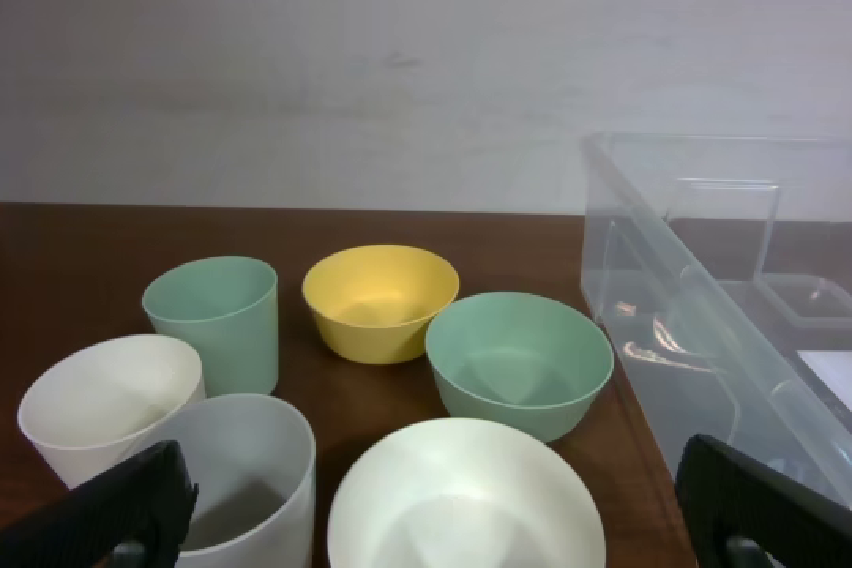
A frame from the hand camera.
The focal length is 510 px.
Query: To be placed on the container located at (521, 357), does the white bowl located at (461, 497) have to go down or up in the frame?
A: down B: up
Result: B
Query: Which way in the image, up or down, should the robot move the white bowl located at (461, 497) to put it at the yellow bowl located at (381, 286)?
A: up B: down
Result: A
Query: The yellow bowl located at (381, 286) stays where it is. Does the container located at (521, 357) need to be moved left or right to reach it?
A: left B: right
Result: A
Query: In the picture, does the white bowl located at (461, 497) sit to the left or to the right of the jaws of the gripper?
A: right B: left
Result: A
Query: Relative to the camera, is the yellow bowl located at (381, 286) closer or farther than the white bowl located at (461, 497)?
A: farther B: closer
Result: A
